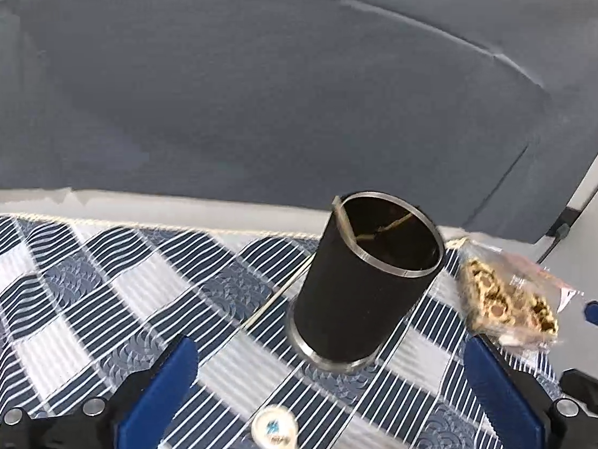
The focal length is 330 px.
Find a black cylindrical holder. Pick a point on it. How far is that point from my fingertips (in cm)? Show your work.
Where the fingertips would meet: pixel (327, 331), depth ≈ 13.1 cm
Black cylindrical holder: pixel (334, 337), depth ≈ 30.6 cm
Ahead = object depth - fingertip depth = 30.6 - 13.1 = 17.5 cm
Right of the fingertips ≈ 0.6 cm
Down from the fingertips ≈ 5.3 cm
Total distance = √(ahead² + right² + down²) = √(17.5² + 0.6² + 5.3²) = 18.3 cm
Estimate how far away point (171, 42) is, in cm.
28.5
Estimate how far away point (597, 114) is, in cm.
42.7
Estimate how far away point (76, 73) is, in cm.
27.2
